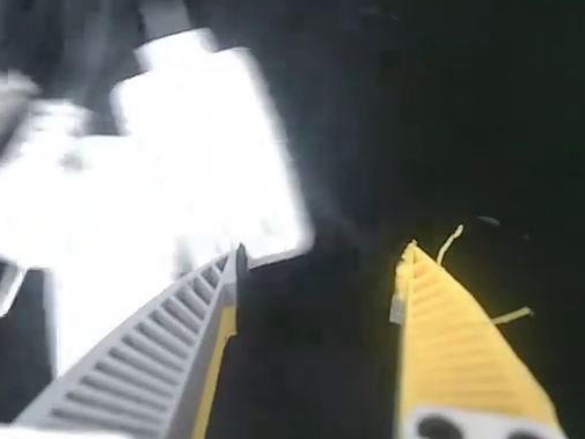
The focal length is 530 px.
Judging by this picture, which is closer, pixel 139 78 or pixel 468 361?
pixel 468 361

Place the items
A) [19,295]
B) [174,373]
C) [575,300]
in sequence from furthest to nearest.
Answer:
[575,300] → [19,295] → [174,373]

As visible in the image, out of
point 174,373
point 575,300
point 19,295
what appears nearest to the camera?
point 174,373

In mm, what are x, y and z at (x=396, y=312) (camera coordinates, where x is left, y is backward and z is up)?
(-22, -114, -20)

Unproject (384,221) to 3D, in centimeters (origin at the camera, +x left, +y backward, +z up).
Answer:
(-2.4, -14.0, -0.1)

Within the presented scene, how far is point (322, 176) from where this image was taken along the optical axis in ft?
0.455

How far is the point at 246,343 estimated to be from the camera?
14.3 centimetres

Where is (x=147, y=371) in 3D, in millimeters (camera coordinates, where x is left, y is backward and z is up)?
(24, -91, -25)

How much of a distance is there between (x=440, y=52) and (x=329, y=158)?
0.141 feet

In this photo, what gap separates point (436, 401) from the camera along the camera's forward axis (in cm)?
8.4

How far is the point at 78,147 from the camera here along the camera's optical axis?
13.3 centimetres

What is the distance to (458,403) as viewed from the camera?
0.274 feet

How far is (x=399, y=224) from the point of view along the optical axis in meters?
0.141

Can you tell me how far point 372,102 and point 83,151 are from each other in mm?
77

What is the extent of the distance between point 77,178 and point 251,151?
44 mm

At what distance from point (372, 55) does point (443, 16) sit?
0.074 ft

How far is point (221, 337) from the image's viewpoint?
0.365 feet

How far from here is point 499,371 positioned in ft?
0.293

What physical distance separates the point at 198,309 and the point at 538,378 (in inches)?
4.03

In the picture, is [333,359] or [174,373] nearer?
[174,373]

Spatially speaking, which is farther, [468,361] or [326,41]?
[326,41]

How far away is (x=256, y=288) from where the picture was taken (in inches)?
5.56

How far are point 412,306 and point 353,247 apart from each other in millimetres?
36
